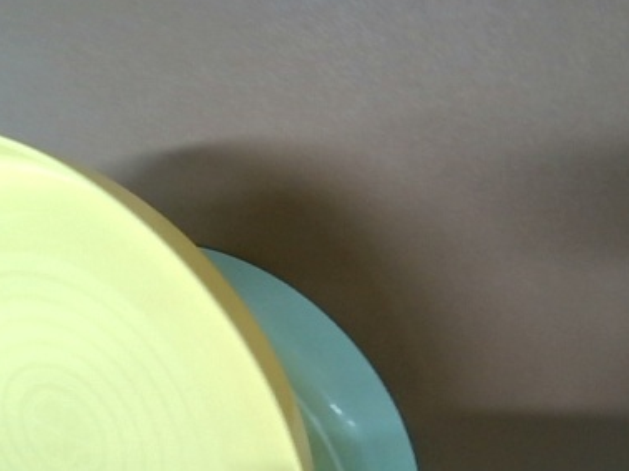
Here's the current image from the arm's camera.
Distance of the spot at [331, 272] from the lens?
[A] 0.337 meters [B] 0.207 meters
[B] 0.207 meters

Please give distance of the spot at [435, 72] from the spot at [5, 393].
[A] 0.351 meters [B] 0.160 meters [C] 0.073 meters [D] 0.033 meters
[B] 0.160 meters

Could you tell me how far apart the spot at [331, 272] and the spot at [556, 169] really are?
[A] 0.035 meters [B] 0.164 meters [C] 0.076 meters [D] 0.016 meters
[C] 0.076 meters

How far back from the lens is the spot at [399, 408]?
[A] 0.206 meters [B] 0.315 meters
[A] 0.206 meters

I'd like the distance from the camera to the spot at [228, 17].
[A] 0.058 meters [B] 0.133 meters [C] 0.088 meters [D] 0.203 meters
[D] 0.203 meters

